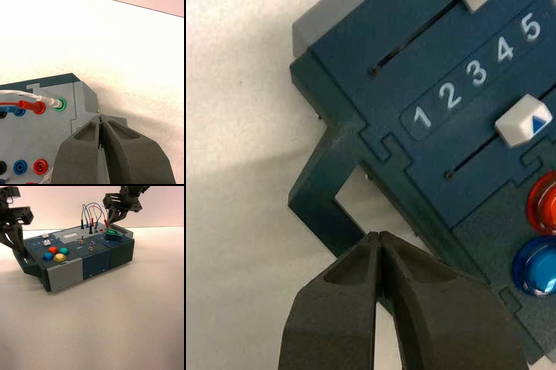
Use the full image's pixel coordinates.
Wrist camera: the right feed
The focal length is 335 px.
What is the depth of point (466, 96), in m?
0.14
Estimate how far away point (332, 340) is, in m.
0.07
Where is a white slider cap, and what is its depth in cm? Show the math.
Pixel: (522, 121)
Opposite edges: (511, 107), (535, 134)
Size in the image = √((535 − 511)² + (134 − 107)²) = 36 px
True size ≈ 1.5 cm
Depth = focal length × true size / size in the image = 335 × 1.5 / 36 = 14.0 cm
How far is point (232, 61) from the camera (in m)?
0.20
